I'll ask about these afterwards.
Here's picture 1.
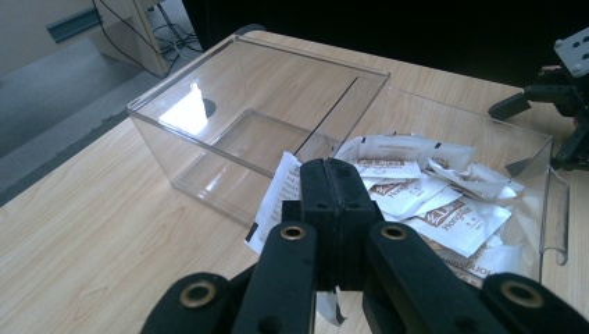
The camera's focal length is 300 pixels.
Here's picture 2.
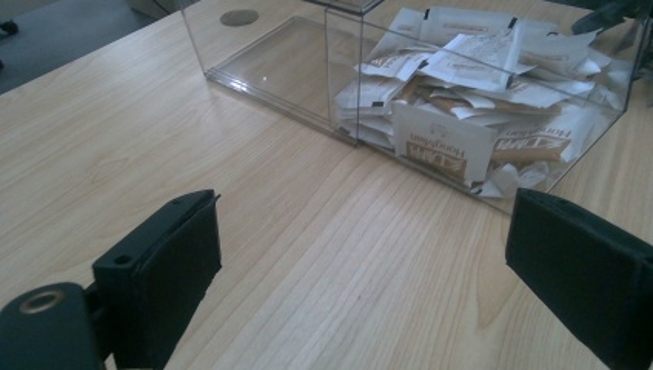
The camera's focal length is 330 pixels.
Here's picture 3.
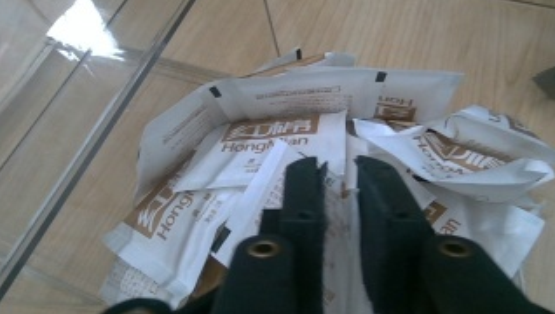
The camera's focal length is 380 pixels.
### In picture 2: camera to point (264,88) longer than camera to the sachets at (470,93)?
Yes

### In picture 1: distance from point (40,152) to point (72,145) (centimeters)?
13 cm

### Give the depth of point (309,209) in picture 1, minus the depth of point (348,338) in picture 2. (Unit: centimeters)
-10 cm

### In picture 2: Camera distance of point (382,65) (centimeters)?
25 cm

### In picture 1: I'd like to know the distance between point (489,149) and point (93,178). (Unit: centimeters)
42 cm

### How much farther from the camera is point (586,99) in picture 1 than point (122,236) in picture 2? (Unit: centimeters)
6 cm

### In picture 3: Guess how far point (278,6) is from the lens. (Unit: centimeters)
27 cm

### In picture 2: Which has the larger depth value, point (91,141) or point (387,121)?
Point (91,141)

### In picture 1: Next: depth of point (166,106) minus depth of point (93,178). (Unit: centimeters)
-7 cm

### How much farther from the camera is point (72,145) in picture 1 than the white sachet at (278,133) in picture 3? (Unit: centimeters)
112 cm

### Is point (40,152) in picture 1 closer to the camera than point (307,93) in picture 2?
No

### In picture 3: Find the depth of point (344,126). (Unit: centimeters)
15 cm

